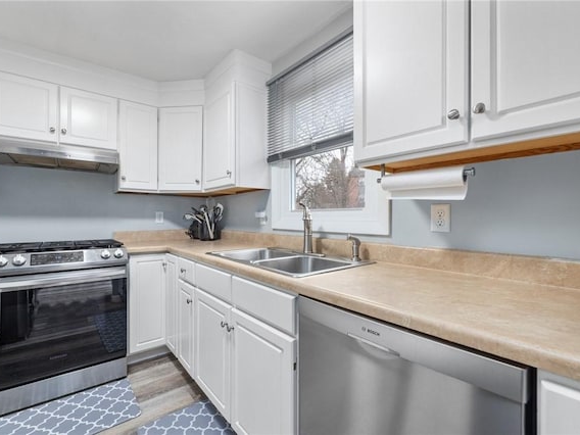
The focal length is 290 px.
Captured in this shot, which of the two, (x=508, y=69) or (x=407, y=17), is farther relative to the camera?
(x=407, y=17)

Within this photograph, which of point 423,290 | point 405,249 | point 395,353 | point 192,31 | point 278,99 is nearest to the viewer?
point 395,353

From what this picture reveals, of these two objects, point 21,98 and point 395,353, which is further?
point 21,98

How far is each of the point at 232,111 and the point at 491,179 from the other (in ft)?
5.52

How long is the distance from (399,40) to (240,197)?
6.03 feet

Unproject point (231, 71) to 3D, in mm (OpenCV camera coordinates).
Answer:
(-442, -1083, 2118)

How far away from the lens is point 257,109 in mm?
2199

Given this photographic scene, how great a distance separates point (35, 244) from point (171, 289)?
3.21 ft

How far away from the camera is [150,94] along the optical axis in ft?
8.10

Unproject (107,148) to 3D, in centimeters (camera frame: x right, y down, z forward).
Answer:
(-147, -56, 226)

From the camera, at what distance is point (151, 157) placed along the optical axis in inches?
97.5

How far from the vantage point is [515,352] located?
557 millimetres

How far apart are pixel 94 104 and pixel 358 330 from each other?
99.4 inches

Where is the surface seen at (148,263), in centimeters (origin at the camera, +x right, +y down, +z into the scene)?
(-109, 36, 216)

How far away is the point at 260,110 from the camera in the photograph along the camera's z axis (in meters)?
2.22

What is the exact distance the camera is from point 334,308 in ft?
3.01

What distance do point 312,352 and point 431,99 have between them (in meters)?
0.95

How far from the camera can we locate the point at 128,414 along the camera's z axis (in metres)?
1.61

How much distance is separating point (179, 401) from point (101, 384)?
2.00 ft

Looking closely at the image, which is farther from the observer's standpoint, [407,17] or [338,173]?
[338,173]

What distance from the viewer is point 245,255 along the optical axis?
194cm

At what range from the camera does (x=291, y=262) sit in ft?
5.70

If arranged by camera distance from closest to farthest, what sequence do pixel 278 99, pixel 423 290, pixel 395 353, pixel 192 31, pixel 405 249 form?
pixel 395 353, pixel 423 290, pixel 405 249, pixel 192 31, pixel 278 99
